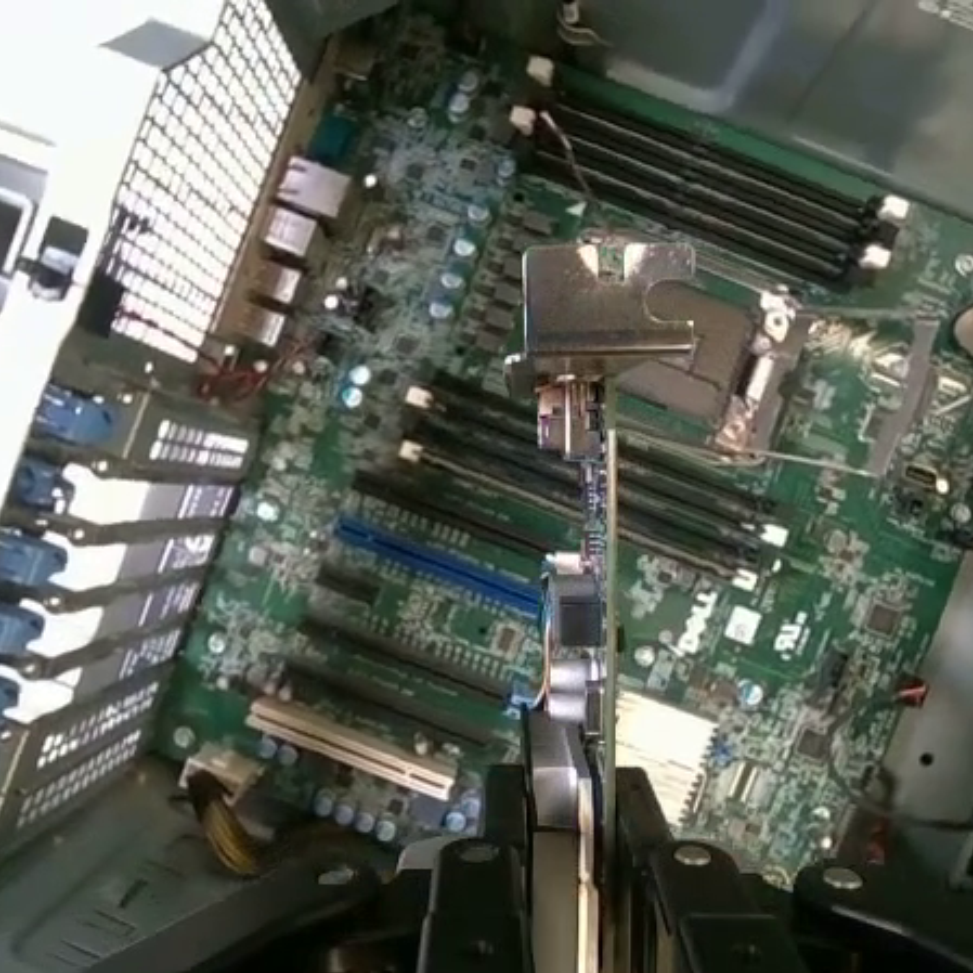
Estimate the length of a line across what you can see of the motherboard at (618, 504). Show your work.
True size ≈ 28.8 cm
Edge pixels: (266, 381), (939, 617)
Size in pixels = √((939 - 266)² + (617 - 381)²) = 713 px
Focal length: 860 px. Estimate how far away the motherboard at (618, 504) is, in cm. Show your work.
Depth = focal length · true size / size in pixels = 860 · 28.8 / 713 = 34.7 cm
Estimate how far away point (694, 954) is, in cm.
8.2
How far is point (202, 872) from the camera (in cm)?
29.5
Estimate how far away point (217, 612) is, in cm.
35.0
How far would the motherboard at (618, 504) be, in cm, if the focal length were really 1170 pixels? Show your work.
Depth = focal length · true size / size in pixels = 1170 · 28.8 / 713 = 47.3 cm
